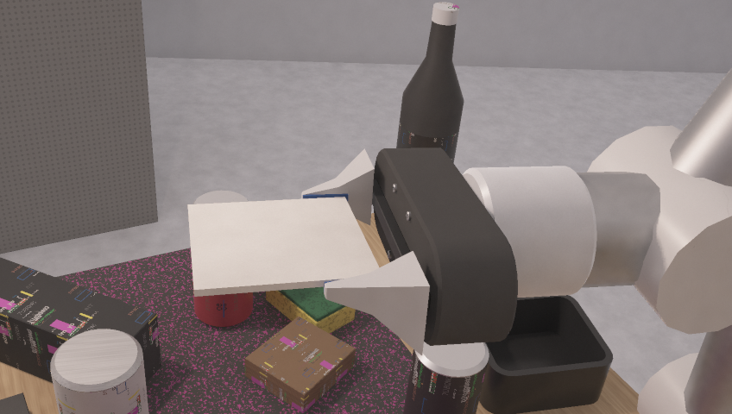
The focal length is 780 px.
How distant is the tile @ (x=274, y=245) from the bin @ (x=545, y=345) in centimetres?
54.4 centimetres

Let me know the depth of the tile @ (x=274, y=245). (Unit: centimetres)
40.3 centimetres

Estimate the camera's range to the box @ (x=299, y=363). (Unit: centimetres)
78.0 centimetres

Find which of the bin @ (x=545, y=345) and point (x=87, y=203) lies farther from the camera.
point (x=87, y=203)

dist point (x=466, y=347) to the box @ (x=299, y=363) in centimetres?
18.7 centimetres

camera to point (x=166, y=333) distance pls
(Unit: centimetres)
83.8 centimetres

